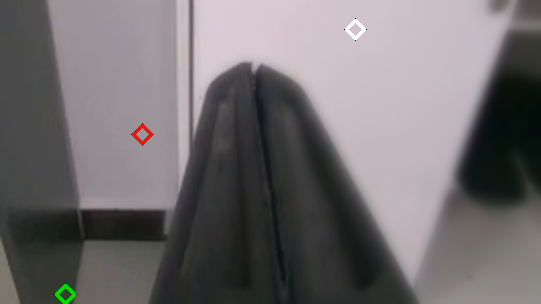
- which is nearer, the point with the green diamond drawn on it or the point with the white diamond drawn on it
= point with the white diamond drawn on it
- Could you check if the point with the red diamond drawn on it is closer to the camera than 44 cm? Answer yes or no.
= no
